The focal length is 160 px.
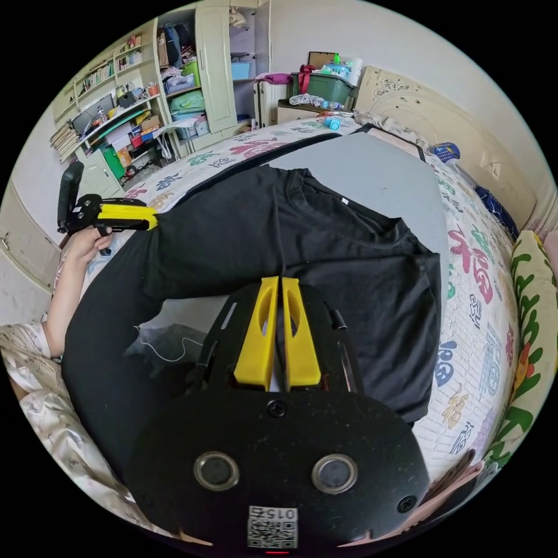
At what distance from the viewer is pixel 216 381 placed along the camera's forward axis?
2.24 inches

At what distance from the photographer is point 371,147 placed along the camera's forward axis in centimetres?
47.3

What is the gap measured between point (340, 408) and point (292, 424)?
1.7 cm

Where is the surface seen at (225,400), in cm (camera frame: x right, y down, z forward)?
(-1.8, 4.0, 4.6)

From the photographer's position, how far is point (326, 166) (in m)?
0.35

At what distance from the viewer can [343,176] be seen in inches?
12.90

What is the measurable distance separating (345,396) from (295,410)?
0.02 meters

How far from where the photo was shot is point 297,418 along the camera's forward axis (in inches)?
1.65

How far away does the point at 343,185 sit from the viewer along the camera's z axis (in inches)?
12.10

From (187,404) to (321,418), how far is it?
1.80 inches

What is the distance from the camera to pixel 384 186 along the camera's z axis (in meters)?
0.32

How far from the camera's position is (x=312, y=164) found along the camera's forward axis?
352 millimetres

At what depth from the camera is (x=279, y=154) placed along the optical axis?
0.38m

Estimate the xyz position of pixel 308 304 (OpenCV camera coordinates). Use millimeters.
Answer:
(17, 12, 95)

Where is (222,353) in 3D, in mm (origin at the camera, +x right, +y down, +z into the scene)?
(-26, 31, 68)
